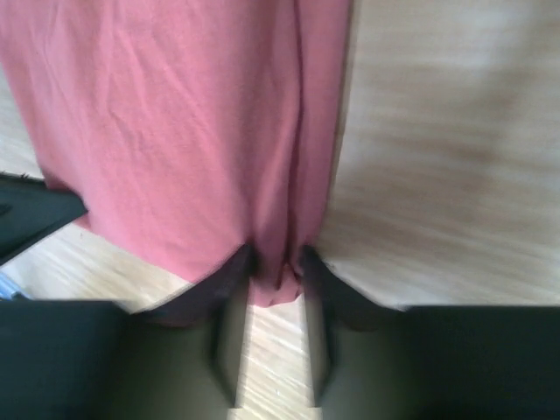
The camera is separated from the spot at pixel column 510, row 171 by 9.6 centimetres.
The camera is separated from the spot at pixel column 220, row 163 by 14.2 centimetres.
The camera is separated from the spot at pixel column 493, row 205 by 10.2 centimetres.
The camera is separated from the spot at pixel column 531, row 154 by 9.1 centimetres.
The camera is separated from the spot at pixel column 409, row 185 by 11.4 centimetres.
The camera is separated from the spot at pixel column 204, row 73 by 12.9 centimetres.
